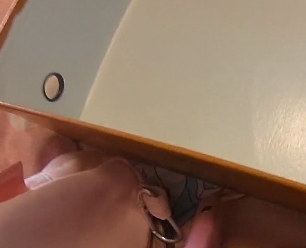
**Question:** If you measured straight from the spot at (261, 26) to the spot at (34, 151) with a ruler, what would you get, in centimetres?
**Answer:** ~22.3 cm

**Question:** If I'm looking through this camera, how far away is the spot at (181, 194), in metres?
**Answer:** 0.236 m, roughly.

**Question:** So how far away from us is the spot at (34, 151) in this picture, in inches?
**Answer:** That's 10.6 in.

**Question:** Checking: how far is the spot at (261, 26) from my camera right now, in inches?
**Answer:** It's 10.0 in away.

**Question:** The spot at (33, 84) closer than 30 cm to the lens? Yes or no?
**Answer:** yes

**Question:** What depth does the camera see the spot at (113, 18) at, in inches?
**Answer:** 12.2 in from the camera.

